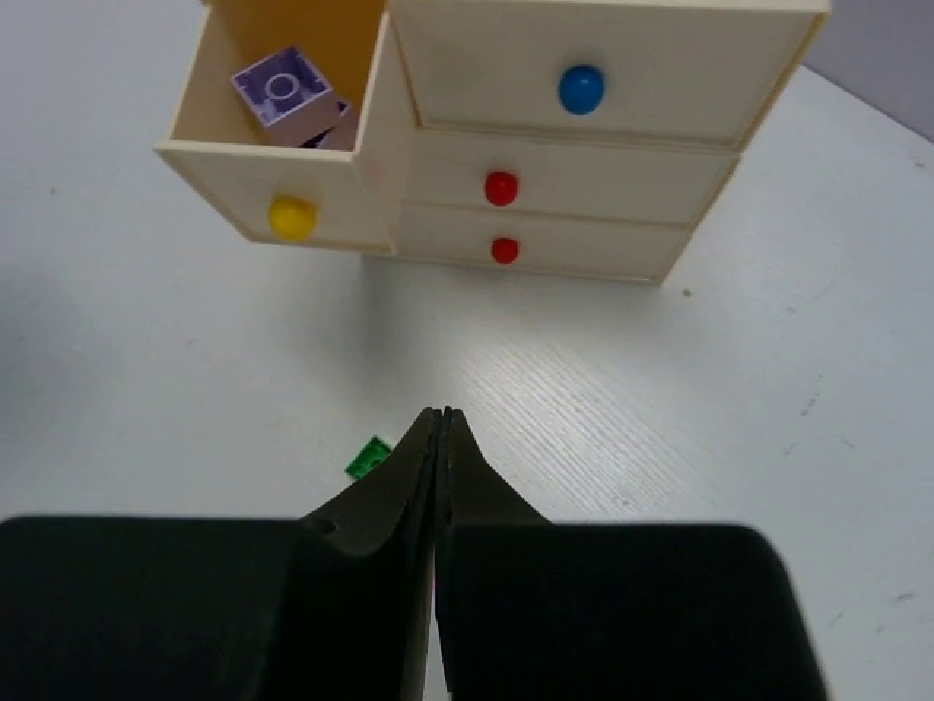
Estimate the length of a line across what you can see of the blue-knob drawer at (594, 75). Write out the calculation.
Physical size ≈ 15.3 cm
Opposite edges: (410, 75), (788, 75)
Apparent size = 788 - 410 = 378 px
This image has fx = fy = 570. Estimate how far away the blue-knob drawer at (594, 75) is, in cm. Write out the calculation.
Depth = focal length * physical size / apparent size = 570 * 15.3 / 378 = 23.1 cm
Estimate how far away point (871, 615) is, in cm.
35.0
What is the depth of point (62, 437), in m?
0.43
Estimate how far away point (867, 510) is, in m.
0.37
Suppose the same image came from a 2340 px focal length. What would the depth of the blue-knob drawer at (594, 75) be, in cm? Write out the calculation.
Depth = focal length * physical size / apparent size = 2340 * 15.3 / 378 = 94.7 cm
